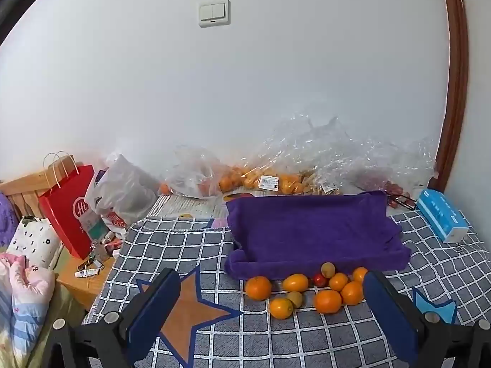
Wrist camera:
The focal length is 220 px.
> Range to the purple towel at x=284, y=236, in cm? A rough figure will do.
45 cm
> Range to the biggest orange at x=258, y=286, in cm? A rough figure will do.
32 cm
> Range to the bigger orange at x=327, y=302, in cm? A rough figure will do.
29 cm
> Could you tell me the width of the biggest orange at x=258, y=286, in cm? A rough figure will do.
4 cm
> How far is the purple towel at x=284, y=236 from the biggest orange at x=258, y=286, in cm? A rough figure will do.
15 cm
